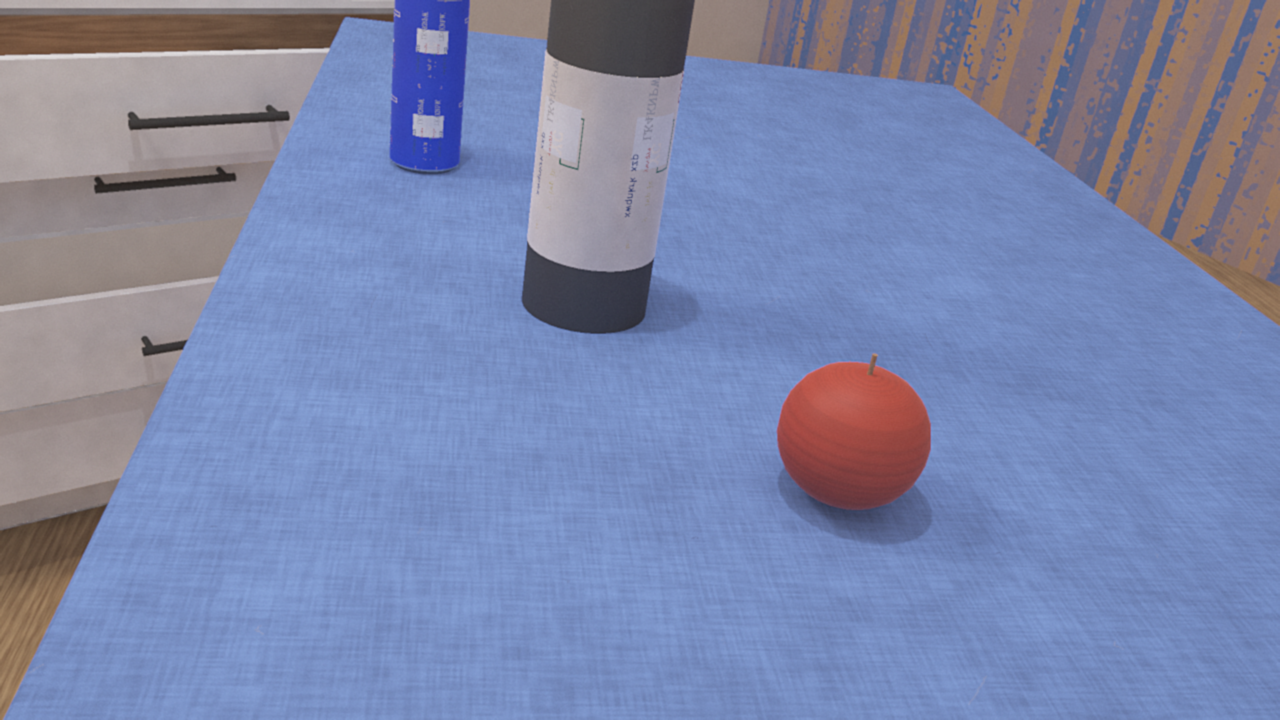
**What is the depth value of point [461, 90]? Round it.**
Roughly 82 cm.

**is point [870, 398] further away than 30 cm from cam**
Yes.

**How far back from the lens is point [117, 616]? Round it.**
Roughly 40 cm.

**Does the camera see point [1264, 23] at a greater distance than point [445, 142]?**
Yes.

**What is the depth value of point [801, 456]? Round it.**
Roughly 50 cm.

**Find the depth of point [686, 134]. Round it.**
Roughly 102 cm.

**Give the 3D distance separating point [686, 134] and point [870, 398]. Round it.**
Roughly 58 cm.

